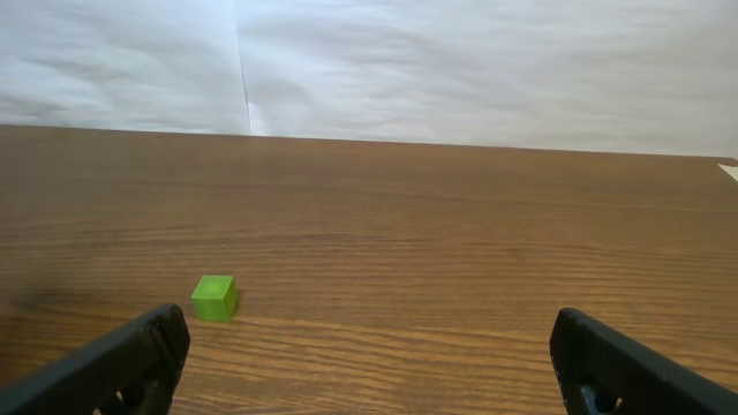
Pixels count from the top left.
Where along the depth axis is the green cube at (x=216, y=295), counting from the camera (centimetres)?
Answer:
29.8 centimetres.
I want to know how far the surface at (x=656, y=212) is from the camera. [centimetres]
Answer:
47.1 centimetres.
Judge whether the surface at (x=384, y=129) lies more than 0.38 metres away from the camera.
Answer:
Yes.
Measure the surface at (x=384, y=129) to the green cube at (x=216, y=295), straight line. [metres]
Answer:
0.421 metres.
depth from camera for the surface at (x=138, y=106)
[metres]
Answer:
0.638 metres.
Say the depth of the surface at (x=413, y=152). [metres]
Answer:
0.608 metres.
